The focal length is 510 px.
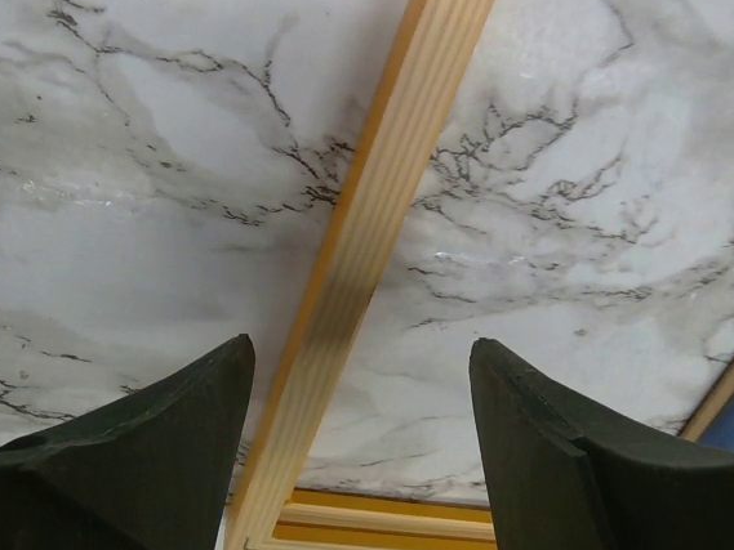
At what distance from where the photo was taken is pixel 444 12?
131 mm

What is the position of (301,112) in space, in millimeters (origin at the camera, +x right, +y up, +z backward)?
(-18, 45, -143)

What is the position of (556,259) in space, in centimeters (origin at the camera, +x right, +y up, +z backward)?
(6.9, 0.6, -18.1)

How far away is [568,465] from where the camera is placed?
7.1cm

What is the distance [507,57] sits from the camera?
14.8 centimetres

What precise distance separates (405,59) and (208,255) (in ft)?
0.265

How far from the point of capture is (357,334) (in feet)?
0.583

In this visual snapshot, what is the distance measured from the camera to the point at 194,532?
10.1cm

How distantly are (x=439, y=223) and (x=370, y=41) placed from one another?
0.059 metres

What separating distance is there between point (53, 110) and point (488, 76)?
118 mm

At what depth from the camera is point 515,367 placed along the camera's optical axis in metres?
0.113

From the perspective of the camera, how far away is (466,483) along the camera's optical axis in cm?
22.2

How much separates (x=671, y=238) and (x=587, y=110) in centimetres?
6.6

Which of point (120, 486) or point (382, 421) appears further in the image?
point (382, 421)

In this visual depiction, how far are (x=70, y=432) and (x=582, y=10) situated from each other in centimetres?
16.4

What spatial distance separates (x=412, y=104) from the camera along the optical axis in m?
0.140

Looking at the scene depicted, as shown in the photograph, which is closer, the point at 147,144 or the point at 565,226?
the point at 147,144

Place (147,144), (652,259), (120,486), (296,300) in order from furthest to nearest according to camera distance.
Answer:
(652,259) → (296,300) → (147,144) → (120,486)

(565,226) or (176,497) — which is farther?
(565,226)

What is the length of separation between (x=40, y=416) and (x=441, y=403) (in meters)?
0.141

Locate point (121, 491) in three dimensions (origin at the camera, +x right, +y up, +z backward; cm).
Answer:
(-3.6, -3.2, -7.4)

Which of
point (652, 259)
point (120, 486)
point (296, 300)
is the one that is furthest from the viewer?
point (652, 259)

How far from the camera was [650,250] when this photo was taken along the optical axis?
0.616 ft
